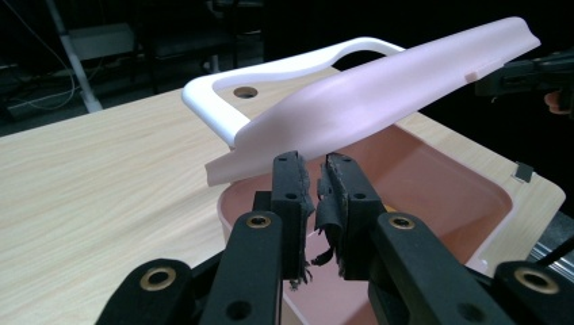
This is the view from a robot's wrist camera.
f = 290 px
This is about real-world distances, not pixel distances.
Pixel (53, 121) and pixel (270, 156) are 1.79 m apart.
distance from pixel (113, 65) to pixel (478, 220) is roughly 2.11 m
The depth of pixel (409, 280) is 0.05 m.
